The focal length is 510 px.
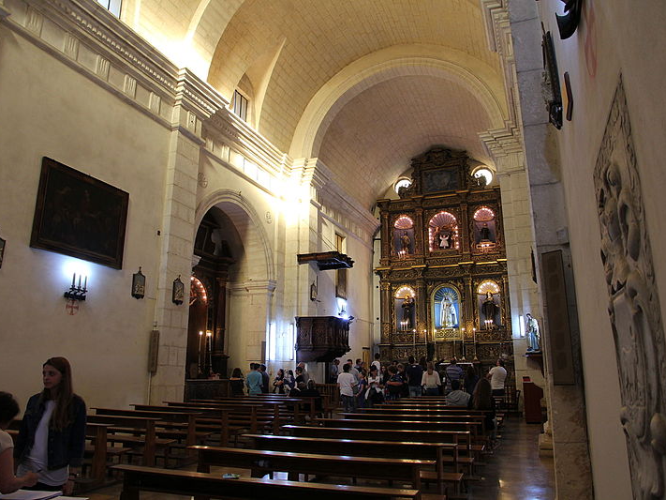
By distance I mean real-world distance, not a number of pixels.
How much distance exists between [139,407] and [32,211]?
3259 millimetres

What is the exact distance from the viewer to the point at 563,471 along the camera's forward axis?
4187 millimetres

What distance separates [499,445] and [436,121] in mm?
14486

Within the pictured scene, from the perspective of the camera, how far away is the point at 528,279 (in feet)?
36.6

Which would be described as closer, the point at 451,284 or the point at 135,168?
the point at 135,168

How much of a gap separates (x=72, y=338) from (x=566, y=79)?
757 centimetres

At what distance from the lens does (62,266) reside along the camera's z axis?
7747 mm

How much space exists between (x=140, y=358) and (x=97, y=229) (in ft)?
7.98

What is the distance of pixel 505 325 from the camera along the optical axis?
19.4 metres

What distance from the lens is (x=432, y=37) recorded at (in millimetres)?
14809

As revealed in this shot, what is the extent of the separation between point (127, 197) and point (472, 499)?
7.41 meters

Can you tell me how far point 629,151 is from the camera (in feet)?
4.96

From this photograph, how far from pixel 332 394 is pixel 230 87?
8.56 m

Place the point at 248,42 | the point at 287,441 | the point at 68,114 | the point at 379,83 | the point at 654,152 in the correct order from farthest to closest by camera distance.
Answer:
the point at 379,83
the point at 248,42
the point at 68,114
the point at 287,441
the point at 654,152

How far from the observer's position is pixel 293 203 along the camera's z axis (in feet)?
50.2

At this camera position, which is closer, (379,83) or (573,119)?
(573,119)

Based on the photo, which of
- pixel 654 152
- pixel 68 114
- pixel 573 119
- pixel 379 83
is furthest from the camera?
pixel 379 83

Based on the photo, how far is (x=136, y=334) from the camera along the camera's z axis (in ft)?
29.8

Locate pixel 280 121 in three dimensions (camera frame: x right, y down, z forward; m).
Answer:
(-1.56, -3.84, 15.17)

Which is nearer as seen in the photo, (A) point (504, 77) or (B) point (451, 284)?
(A) point (504, 77)

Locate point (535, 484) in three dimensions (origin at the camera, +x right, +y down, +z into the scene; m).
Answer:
(2.10, 2.43, 5.19)

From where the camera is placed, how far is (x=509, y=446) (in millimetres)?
7695

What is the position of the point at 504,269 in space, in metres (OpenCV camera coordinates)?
(6.80, 0.78, 19.85)
